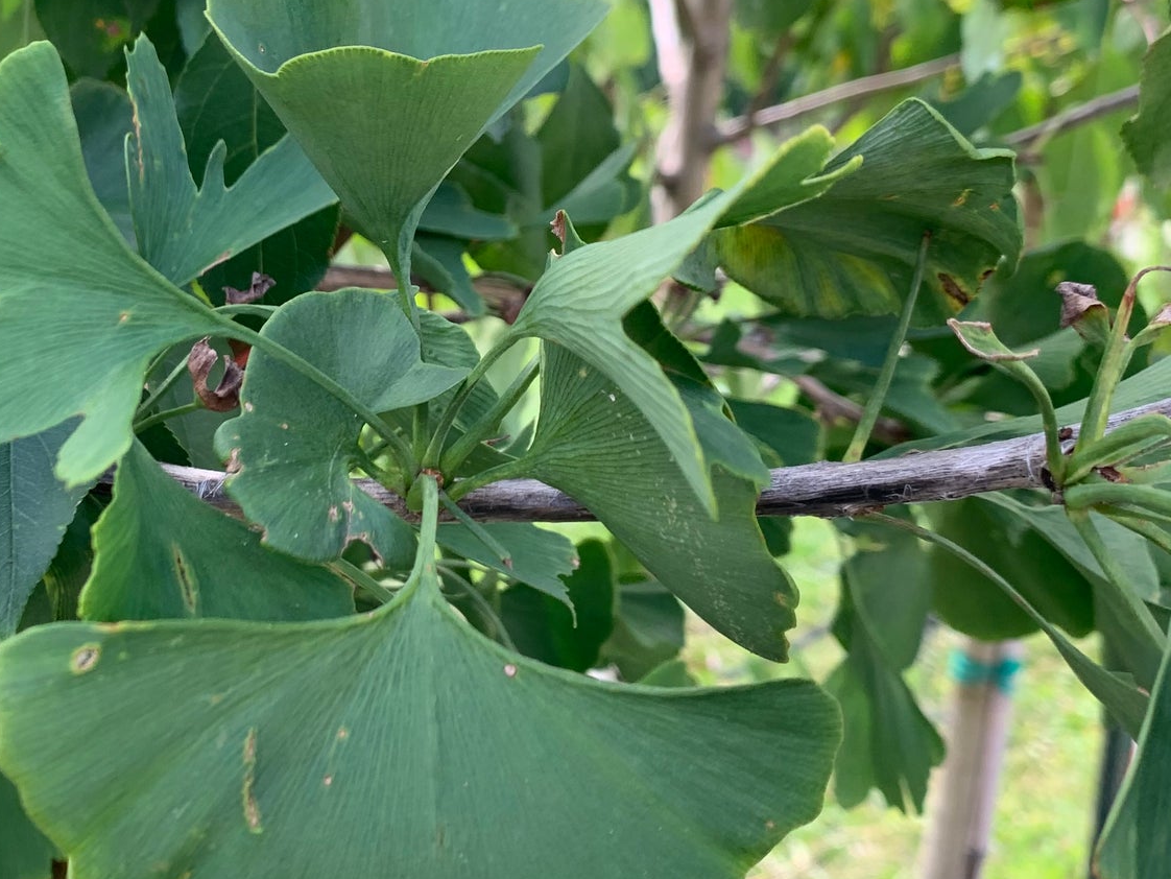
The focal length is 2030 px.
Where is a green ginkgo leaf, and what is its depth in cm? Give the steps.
Location: (400, 808)
Edges: (2, 763), (810, 814)
Size in pixels = √((810 − 2)² + (814 − 763)²) = 810 px
Actual size ≈ 8.2 cm
Depth = focal length × actual size ÷ size in pixels = 2030 × 8.2 ÷ 810 = 20.6 cm
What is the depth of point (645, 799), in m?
0.208
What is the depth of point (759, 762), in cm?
21.0
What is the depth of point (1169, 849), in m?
0.206
